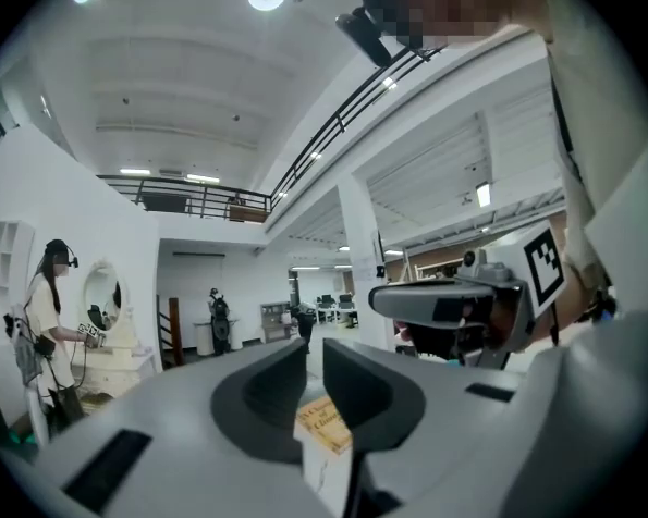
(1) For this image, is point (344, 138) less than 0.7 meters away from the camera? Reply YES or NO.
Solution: NO
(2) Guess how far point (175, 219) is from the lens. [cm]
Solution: Somewhere near 222.6 centimeters.
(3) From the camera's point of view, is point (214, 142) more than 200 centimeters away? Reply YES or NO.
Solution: YES
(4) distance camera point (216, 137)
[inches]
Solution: About 128.2 inches from the camera.
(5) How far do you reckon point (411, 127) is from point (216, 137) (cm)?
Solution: My estimate is 471.5 centimeters.
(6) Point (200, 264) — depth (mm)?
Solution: The depth is 3257 millimeters.
